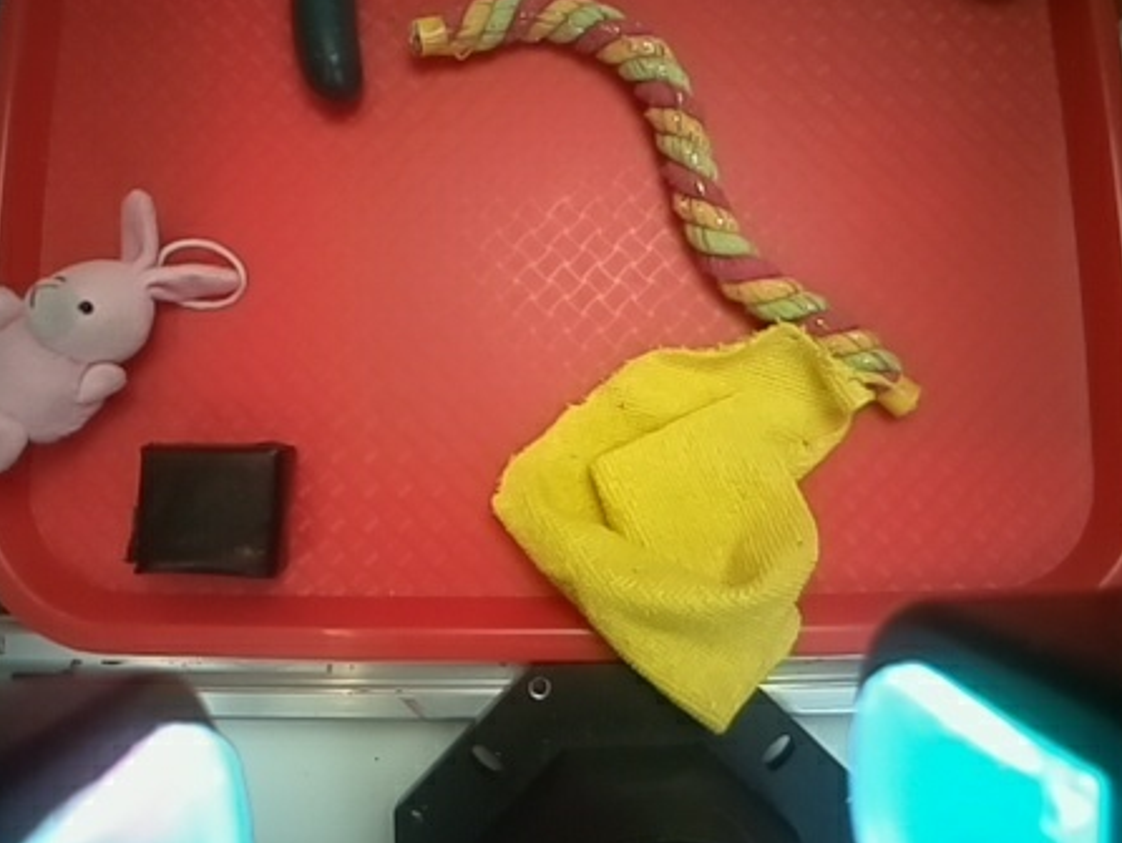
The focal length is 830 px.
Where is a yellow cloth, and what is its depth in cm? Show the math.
Pixel: (655, 502)
Endpoints: (592, 621), (844, 368)
Apparent span = √((844 - 592)² + (621 - 368)²) = 357 px
Physical span ≈ 11.4 cm
Distance = focal length · physical span / apparent span = 830 · 11.4 / 357 = 26.5 cm
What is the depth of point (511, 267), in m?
0.29
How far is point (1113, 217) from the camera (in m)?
0.29
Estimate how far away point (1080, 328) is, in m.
0.29
